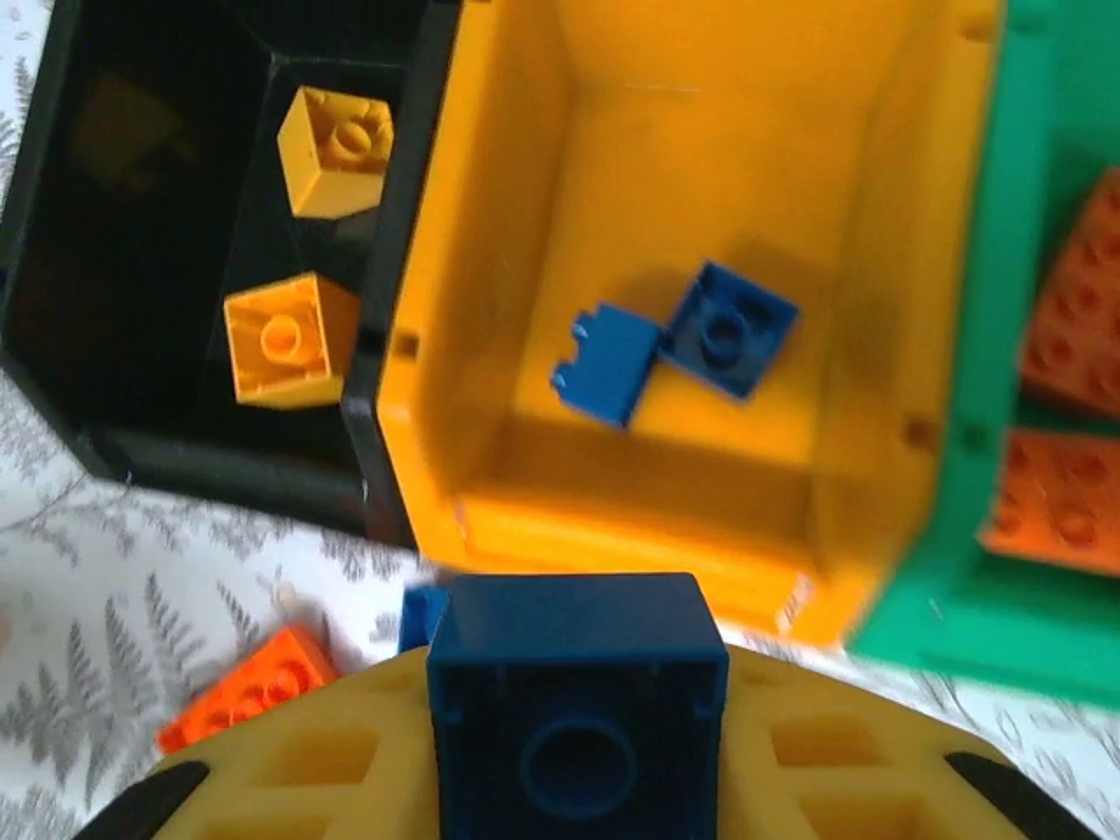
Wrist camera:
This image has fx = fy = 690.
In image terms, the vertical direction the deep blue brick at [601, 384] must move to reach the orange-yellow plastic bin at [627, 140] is up.
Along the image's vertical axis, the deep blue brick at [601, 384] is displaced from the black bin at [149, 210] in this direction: down.
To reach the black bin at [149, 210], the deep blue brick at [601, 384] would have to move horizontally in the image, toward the left.
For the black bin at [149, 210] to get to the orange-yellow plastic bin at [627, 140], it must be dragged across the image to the right.
